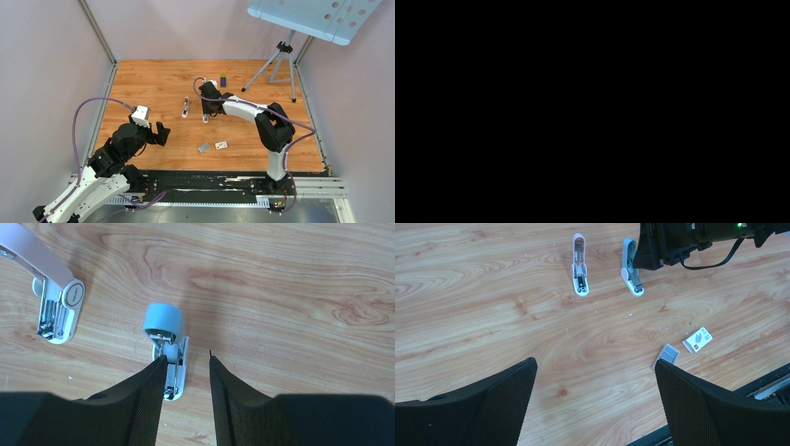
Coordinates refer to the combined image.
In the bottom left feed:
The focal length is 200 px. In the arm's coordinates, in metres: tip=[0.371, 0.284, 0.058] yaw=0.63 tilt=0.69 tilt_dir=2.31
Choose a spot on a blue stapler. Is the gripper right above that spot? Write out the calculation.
Blue stapler: pixel (163, 323)
Where the gripper would land: (191, 351)
Gap right in the image ~ -0.009 m
Gap up in the image ~ 0.032 m
Image right, in the arm's axes = (cos(yaw), sin(yaw)) = (cos(0.63), sin(0.63)) = (0.808, 0.589)
Image up, in the arm's axes = (-sin(yaw), cos(yaw)) = (-0.589, 0.808)
Move = gap right * image right + gap up * image up = -0.009 * (0.808, 0.589) + 0.032 * (-0.589, 0.808) = (-0.026, 0.021) m
New position = tip + move = (0.371, 0.284) + (-0.026, 0.021) = (0.345, 0.305) m
Length of the move = sqrt((-0.026)**2 + 0.021**2) = 0.033 m
Lined up (within 0.02 m)? 0.033 >= 0.02, so no
